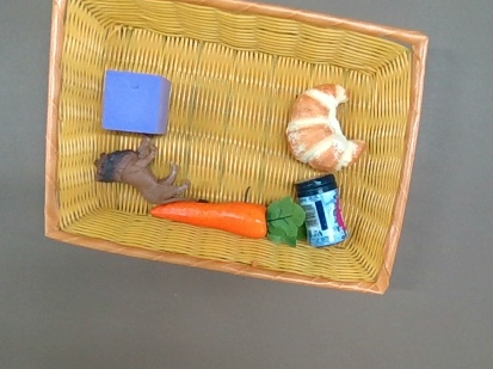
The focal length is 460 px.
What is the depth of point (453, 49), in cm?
55.0
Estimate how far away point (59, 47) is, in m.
0.48
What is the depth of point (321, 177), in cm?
54.6
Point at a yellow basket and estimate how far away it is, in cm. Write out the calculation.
Pixel: (232, 75)
Edge pixels: (48, 106), (412, 165)
Span in pixels = √((412 − 48)² + (165 − 106)²) = 369 px
Real span ≈ 39.9 cm
Depth = focal length × real span ÷ span in pixels = 460 × 39.9 ÷ 369 = 49.7 cm
